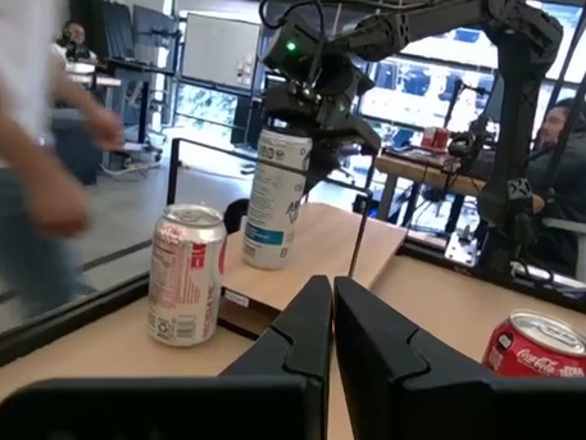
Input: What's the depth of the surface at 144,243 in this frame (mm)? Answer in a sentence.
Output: From where the picture was taken, the surface at 144,243 is about 2942 millimeters away.
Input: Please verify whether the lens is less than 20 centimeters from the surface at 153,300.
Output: No.
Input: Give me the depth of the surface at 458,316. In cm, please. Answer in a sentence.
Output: The camera is separated from the surface at 458,316 by 58.5 centimeters.
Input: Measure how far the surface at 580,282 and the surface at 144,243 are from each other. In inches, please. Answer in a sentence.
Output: In the real scene, the surface at 580,282 and the surface at 144,243 are separated by 106.0 inches, point to point.
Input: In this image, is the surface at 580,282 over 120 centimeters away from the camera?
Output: No.
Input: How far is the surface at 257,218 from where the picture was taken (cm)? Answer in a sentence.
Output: The surface at 257,218 lies at roughly 44.8 centimeters from the camera.
